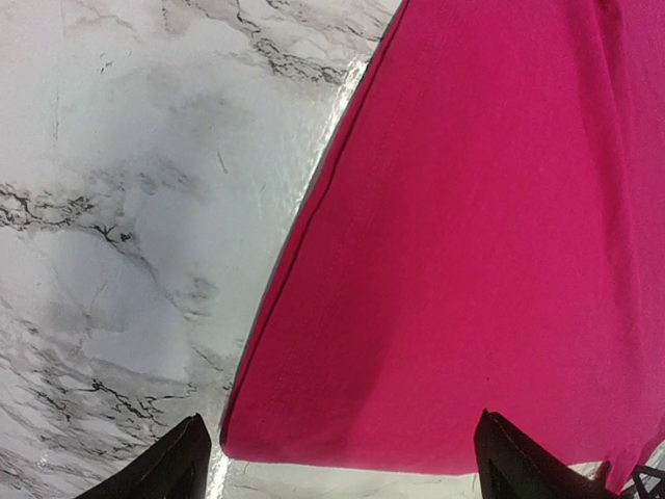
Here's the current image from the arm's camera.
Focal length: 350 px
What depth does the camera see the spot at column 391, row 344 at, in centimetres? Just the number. 14.5
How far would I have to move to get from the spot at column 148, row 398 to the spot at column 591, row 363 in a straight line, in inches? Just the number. 10.9
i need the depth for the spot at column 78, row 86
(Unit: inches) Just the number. 3.6
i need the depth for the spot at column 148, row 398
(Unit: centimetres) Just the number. 12.4
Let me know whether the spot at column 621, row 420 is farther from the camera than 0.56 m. No
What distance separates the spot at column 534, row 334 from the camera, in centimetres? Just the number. 17.2
